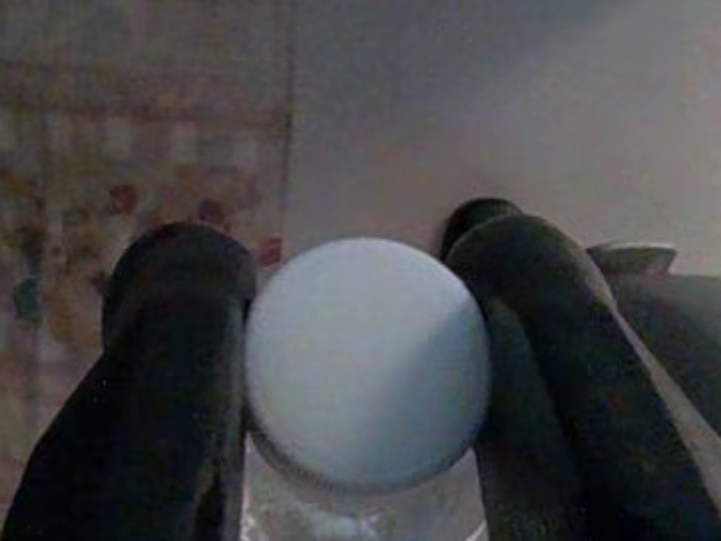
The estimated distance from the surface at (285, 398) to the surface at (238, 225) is 579 mm.
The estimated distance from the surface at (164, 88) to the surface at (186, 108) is 24 mm.
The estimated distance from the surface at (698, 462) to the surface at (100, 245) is 650 mm.
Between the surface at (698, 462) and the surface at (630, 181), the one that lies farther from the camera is the surface at (630, 181).
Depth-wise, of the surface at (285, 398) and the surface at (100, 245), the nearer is the surface at (285, 398).
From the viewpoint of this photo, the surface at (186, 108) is 639 mm away.
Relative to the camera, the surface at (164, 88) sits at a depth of 638 mm.
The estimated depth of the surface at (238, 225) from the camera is 651 mm.
